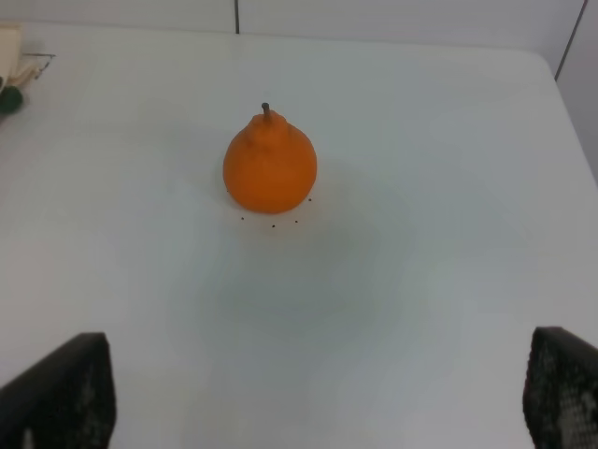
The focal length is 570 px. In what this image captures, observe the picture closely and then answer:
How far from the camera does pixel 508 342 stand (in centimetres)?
42.0

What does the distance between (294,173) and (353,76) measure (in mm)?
222

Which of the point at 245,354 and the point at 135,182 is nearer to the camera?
the point at 245,354

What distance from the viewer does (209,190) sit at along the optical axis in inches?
20.34

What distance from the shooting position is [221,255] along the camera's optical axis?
468 millimetres

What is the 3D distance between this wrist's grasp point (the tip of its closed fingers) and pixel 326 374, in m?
0.29

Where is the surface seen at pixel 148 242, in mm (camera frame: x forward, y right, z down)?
(475, -127, 14)

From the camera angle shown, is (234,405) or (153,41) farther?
(153,41)

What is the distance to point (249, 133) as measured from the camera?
0.46 metres

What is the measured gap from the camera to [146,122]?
578 mm

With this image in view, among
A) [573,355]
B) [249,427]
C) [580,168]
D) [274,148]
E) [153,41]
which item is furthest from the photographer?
[153,41]

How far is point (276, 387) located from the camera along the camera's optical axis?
0.39 m

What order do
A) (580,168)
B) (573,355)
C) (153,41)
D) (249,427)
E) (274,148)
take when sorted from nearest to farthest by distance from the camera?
1. (573,355)
2. (249,427)
3. (274,148)
4. (580,168)
5. (153,41)

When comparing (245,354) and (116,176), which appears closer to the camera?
(245,354)

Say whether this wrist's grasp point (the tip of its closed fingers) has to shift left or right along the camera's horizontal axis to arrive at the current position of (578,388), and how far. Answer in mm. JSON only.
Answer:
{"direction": "right", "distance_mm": 46}

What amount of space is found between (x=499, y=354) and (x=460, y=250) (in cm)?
9.6

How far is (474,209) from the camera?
50.8 centimetres

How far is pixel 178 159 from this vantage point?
54.3 centimetres

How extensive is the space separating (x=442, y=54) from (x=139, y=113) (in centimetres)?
35.2

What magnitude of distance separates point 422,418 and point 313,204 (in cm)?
20.6

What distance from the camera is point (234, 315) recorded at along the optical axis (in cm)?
43.1

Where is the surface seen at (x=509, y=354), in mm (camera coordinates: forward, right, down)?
(414, 150, 93)

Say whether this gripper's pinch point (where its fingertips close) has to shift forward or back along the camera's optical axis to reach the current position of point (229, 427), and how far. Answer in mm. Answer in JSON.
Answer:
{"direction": "forward", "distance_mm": 254}

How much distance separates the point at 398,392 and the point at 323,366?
0.05 m

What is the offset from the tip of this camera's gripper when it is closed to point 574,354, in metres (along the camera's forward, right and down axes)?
(-0.017, 0.046, -0.007)

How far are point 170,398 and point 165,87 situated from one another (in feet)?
1.17

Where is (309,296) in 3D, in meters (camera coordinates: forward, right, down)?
(0.443, 0.007, 0.056)
